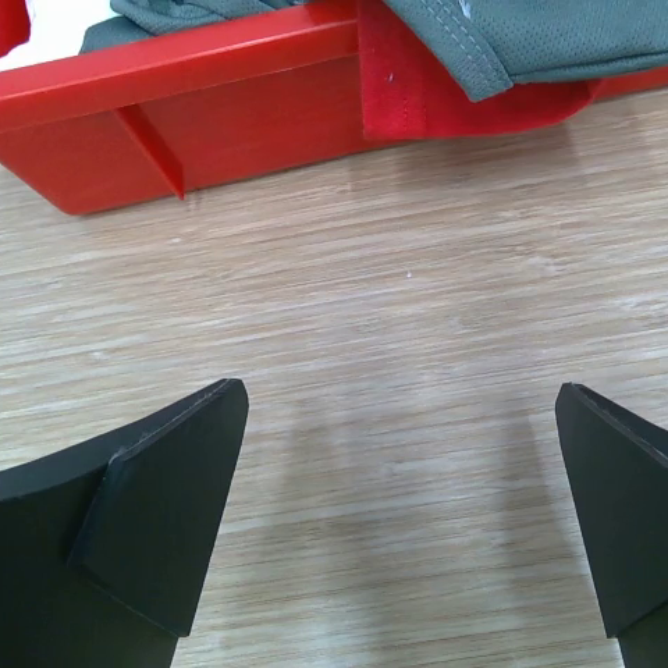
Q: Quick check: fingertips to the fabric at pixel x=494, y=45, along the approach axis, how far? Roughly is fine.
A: Around 3 in to go.
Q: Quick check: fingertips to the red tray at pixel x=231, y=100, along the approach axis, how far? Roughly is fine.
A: Around 4 in to go.
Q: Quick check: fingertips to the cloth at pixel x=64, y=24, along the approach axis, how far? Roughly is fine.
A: Around 5 in to go.
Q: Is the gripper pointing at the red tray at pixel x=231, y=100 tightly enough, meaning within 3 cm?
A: No.
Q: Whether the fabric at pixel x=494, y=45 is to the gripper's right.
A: Yes.
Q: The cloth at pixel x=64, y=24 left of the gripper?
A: Yes.
